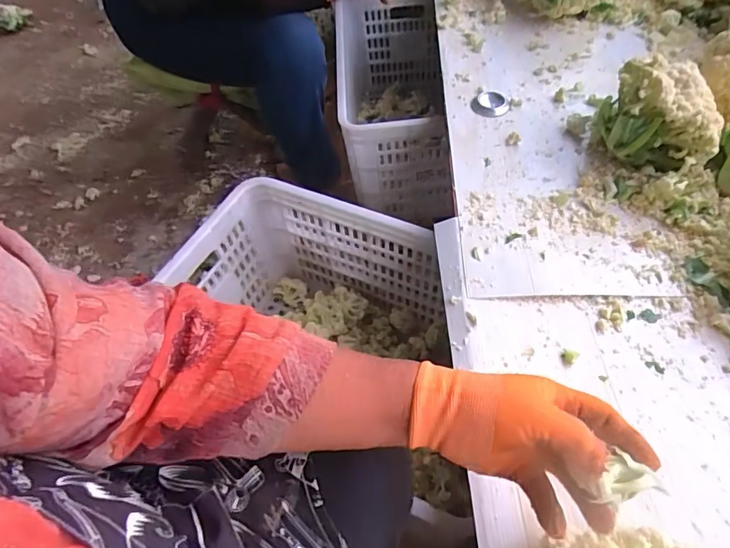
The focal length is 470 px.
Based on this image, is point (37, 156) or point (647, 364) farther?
point (37, 156)

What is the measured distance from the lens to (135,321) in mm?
302

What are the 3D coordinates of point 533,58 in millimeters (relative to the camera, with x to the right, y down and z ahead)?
(314, -400, 816)

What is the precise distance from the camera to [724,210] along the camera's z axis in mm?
578

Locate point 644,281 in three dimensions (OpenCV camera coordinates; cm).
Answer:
(34.8, 0.9, 55.5)

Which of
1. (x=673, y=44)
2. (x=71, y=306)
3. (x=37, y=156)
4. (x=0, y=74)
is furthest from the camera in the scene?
(x=0, y=74)

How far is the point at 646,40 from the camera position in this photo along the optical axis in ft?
2.726

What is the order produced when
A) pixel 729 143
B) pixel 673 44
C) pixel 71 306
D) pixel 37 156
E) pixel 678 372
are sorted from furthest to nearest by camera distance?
pixel 37 156 → pixel 673 44 → pixel 729 143 → pixel 678 372 → pixel 71 306

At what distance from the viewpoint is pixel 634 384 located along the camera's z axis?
1.617 feet

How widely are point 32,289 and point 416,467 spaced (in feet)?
2.004

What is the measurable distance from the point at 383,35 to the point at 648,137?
0.782m

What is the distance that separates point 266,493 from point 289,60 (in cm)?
70.2

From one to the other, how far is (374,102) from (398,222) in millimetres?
631

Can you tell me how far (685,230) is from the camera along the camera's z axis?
1.914ft

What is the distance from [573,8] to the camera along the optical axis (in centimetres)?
85.1

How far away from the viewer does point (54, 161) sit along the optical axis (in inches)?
50.18

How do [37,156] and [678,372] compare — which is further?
[37,156]

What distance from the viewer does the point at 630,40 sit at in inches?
32.88

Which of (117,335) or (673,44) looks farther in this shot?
(673,44)

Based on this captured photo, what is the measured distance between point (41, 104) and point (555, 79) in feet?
4.665

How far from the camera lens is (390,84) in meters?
1.259

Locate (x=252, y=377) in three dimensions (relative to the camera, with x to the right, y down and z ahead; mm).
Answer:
(-74, 68, 335)

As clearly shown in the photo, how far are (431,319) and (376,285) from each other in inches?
4.74
